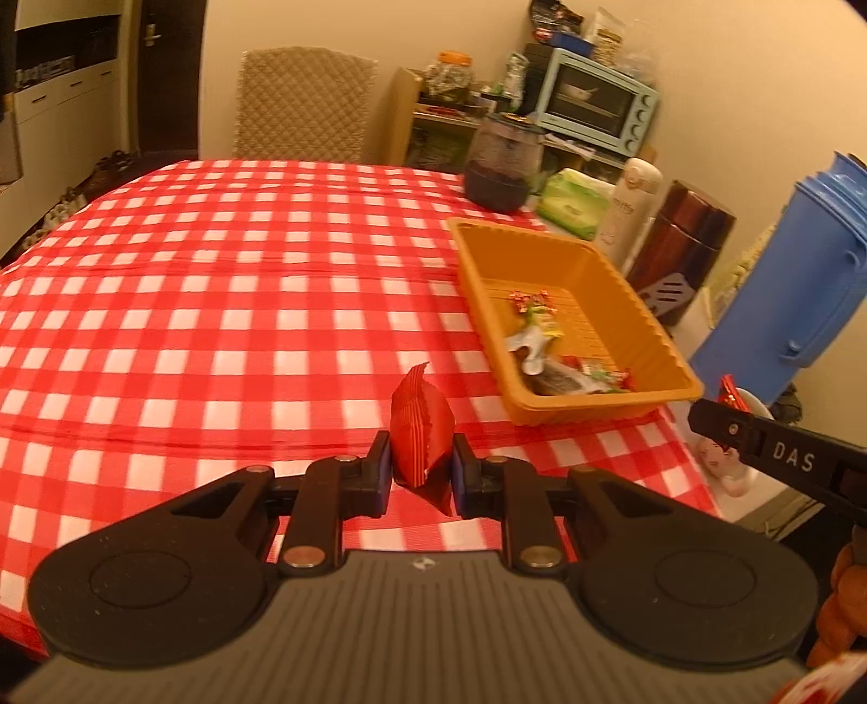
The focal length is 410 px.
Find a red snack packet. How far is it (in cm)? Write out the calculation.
Location: (422, 421)
Endpoints: (391, 437), (451, 439)
Span in the image = √((451 - 391)² + (439 - 437)²) = 60 px
Real span ≈ 2.0 cm
Distance from the camera = focal length · real span / span in the image = 410 · 2.0 / 60 = 13.7 cm
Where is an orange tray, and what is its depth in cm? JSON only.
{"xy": [606, 324], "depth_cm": 44.5}
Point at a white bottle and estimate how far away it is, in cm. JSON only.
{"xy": [624, 218], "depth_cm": 55.0}
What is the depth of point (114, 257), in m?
0.38
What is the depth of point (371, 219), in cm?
55.3
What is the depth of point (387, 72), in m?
1.21
